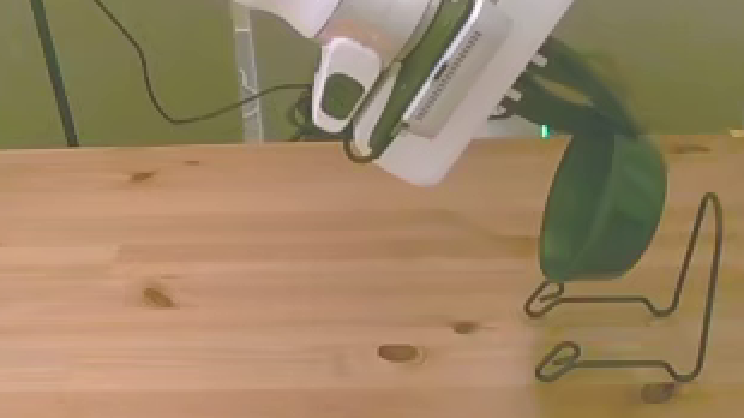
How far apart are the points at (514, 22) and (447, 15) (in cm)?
4.2
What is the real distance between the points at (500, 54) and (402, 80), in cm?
6.1
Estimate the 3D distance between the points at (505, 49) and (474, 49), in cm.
1.9
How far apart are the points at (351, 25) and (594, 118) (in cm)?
17.8
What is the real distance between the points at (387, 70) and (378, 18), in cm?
4.9
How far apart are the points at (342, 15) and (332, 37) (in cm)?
1.8
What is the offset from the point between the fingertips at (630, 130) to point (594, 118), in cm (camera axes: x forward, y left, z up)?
-1.6, 2.8, 0.6
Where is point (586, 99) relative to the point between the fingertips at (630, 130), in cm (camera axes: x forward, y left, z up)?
-2.6, 3.5, 1.7
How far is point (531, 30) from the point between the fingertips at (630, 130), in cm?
11.3
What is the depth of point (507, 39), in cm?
56.7
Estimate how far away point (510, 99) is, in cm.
59.9
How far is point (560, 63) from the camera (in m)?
0.584
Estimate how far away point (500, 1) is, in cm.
55.3
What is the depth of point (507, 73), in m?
0.581
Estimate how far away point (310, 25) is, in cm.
54.2
